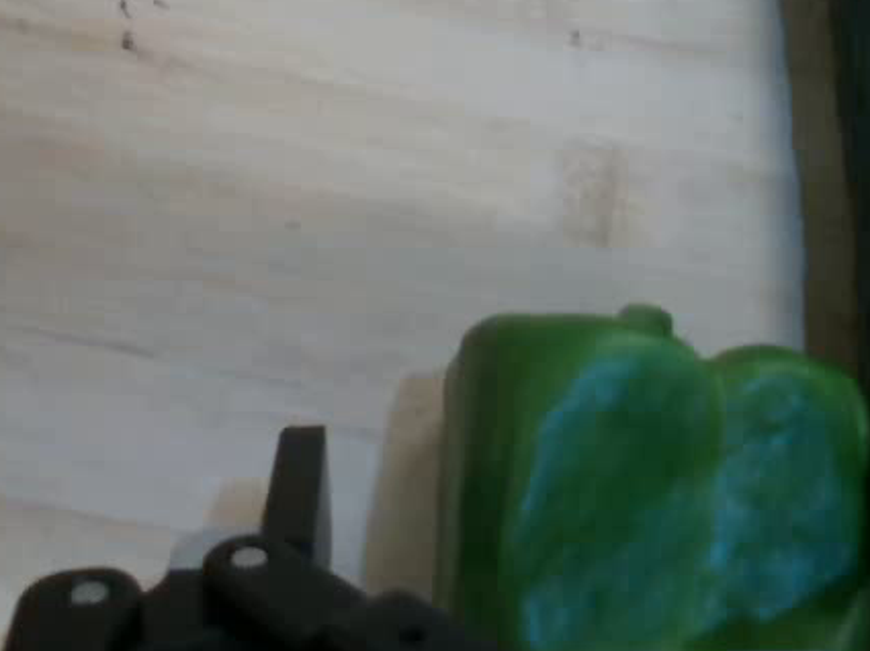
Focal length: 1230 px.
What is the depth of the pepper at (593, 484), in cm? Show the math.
Actual size ~ 6.4 cm
Edges: (441, 484), (864, 484)
Size in pixels = 864 - 441 = 423 px
Depth = focal length * actual size / size in pixels = 1230 * 6.4 / 423 = 18.6 cm
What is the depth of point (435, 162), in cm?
25.5
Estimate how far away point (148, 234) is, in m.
0.248
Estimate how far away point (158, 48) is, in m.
0.260
